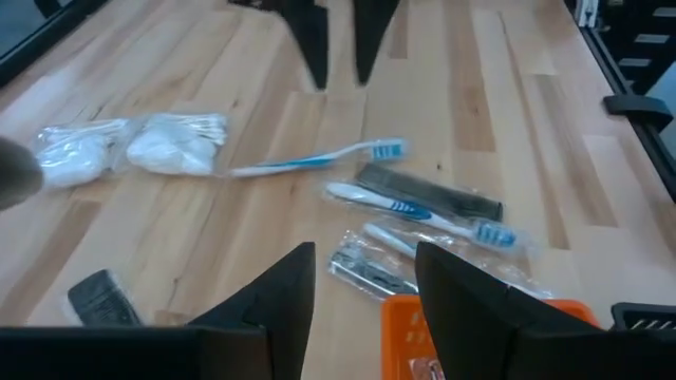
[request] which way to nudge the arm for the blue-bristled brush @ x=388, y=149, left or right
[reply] Right
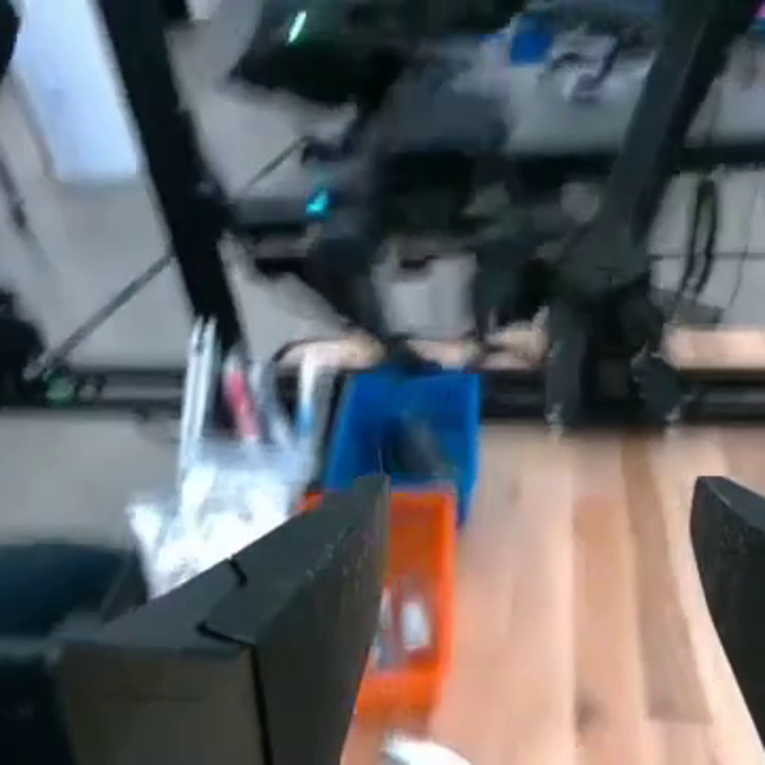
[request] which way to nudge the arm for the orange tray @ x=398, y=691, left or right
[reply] Left
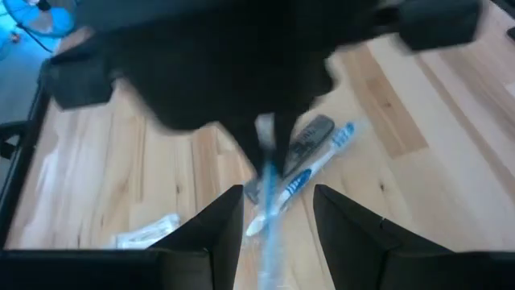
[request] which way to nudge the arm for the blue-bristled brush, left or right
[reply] Right
